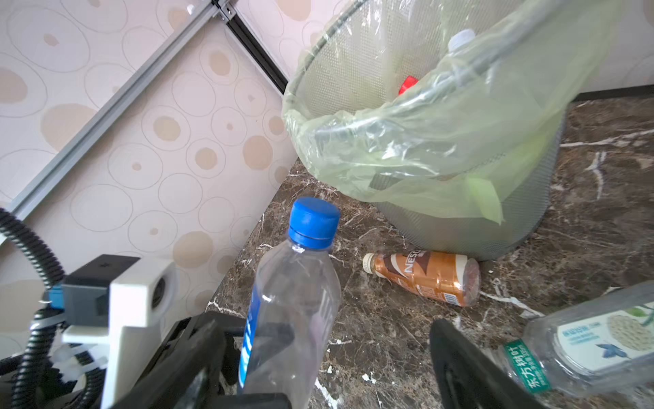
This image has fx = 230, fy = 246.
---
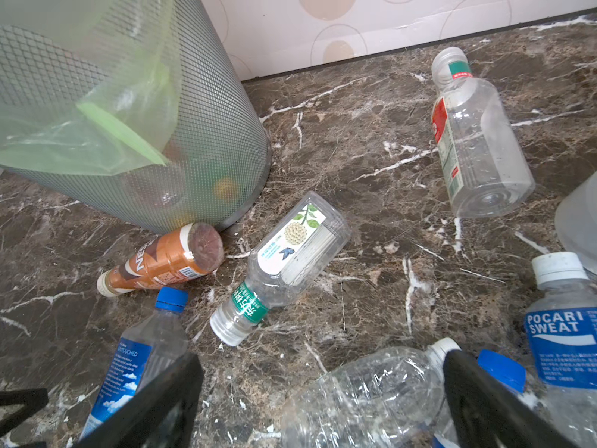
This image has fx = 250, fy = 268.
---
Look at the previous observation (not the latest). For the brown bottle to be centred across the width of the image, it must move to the left.
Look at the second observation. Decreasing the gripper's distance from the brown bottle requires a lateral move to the left.
